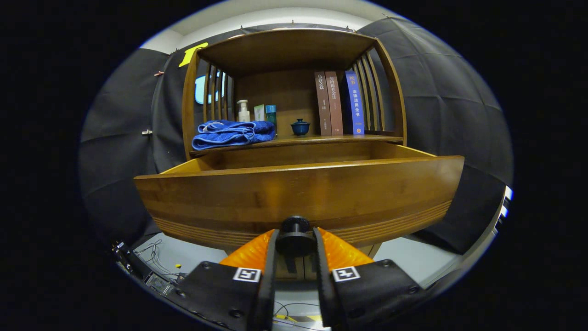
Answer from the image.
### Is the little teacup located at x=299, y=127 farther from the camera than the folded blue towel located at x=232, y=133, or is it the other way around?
The little teacup

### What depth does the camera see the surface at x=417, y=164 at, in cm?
Approximately 13.9 cm

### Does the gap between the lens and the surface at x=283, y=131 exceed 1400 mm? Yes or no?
No

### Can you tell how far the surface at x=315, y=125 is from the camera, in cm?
Approximately 61.1 cm

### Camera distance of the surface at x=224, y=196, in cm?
Approximately 14.6 cm

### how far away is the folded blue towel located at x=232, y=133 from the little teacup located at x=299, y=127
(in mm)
Approximately 269 mm

